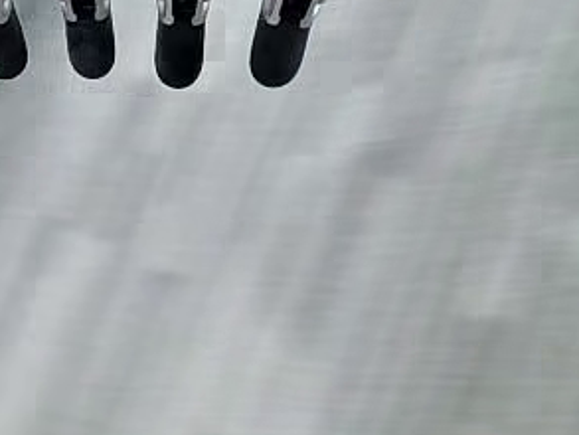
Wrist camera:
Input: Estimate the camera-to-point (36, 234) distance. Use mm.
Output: 785
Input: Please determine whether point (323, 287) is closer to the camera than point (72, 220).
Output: yes
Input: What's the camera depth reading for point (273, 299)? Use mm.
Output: 659
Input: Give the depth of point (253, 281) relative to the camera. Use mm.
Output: 671
